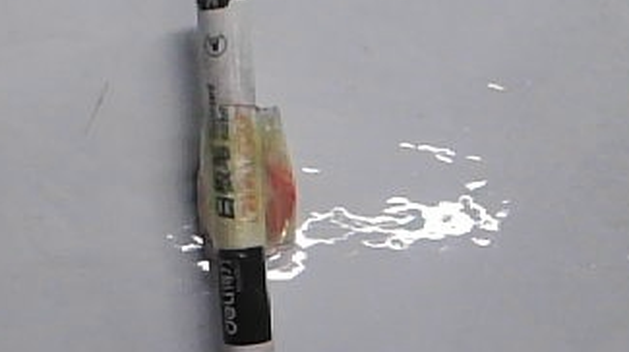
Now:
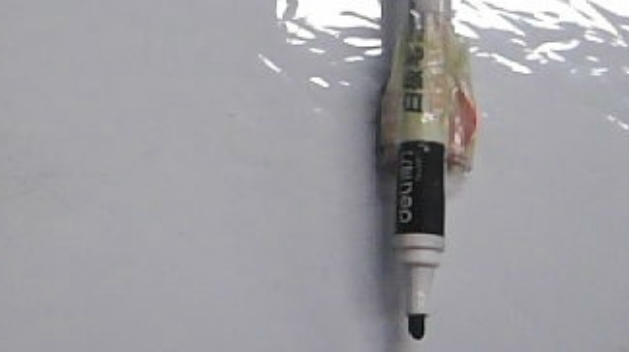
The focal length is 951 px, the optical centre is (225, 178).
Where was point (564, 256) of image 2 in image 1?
[392, 311]
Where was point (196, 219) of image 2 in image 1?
[20, 338]
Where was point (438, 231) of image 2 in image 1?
[265, 338]
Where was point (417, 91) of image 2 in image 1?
[227, 196]
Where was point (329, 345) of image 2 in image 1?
out of view
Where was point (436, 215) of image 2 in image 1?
[261, 323]
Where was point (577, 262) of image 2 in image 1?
[406, 314]
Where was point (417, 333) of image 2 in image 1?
out of view
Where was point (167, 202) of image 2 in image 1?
out of view
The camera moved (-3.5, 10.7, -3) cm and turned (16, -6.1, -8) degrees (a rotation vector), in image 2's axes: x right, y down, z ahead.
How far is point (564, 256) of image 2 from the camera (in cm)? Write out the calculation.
In image 1: (392, 311)
Lens distortion: small
Corrected for the turn = (392, 311) rotated by (-16, 6.1, 8) degrees = (476, 641)
Disparity in y = 641 - 256 = 385 px
Pixels from centre = 641 - 178 = 463 px
Depth = (focal length · move down - pixels from centre · move ahead) / disparity = (951 · 10.7 - 463 · (-3)) / 385 = (10175.7 - (-1389)) / 385 = 11564.7 / 385 = 30.0 cm
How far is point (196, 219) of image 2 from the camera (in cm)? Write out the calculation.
In image 1: (20, 338)
Lens distortion: small
Corrected for the turn = (20, 338) rotated by (-16, 6.1, 8) degrees = (70, 599)
Disparity in y = 599 - 219 = 380 px
Pixels from centre = 599 - 178 = 421 px
Depth = (focal length · move down - pixels from centre · move ahead) / disparity = (951 · 10.7 - 421 · (-3)) / 380 = (10175.7 - (-1263)) / 380 = 11438.7 / 380 = 30.1 cm
